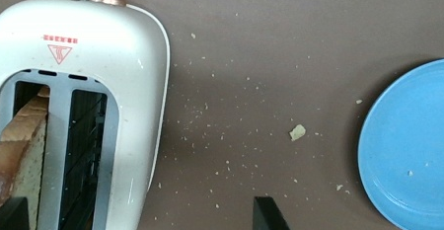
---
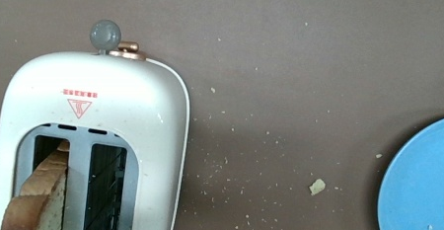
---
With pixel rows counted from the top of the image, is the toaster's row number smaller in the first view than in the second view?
Yes.

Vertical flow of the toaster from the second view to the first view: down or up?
Up.

